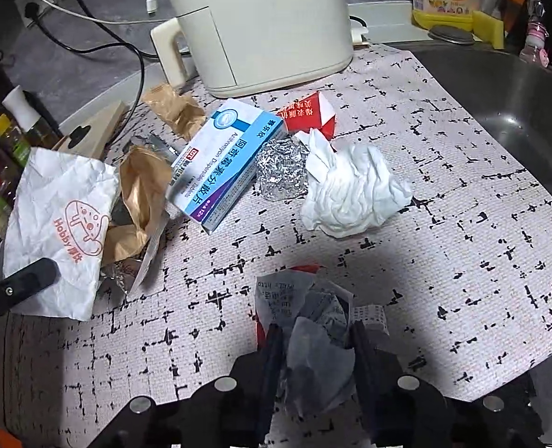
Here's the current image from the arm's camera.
<question>Estimate the camera's range to the point at (333, 266). Round it. Don't use digits.</question>
<answer>Eighteen centimetres</answer>
<question>Estimate the camera's range to the point at (390, 49). Round it. Don't use digits.</question>
<answer>Thirty-three centimetres</answer>
<question>Estimate the camera's range to the point at (351, 108). Round it. Don't use digits.</question>
<answer>Twenty-seven centimetres</answer>
<question>Estimate the camera's range to the point at (157, 97). Round it. Don't use digits.</question>
<answer>Twenty-four centimetres</answer>
<question>Estimate the camera's range to the point at (215, 55). Round it. Don't use digits.</question>
<answer>Twenty-nine centimetres</answer>
